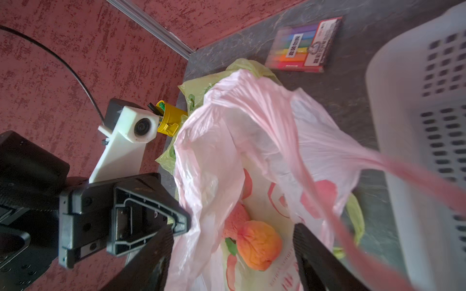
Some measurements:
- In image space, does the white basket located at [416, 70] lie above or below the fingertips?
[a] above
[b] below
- [a]
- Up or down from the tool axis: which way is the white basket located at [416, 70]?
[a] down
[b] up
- [b]
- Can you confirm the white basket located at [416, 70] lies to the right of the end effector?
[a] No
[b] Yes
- [b]
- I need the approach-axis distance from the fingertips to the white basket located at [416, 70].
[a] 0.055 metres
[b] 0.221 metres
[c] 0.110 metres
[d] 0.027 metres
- [c]
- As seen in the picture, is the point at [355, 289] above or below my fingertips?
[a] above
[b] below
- [b]
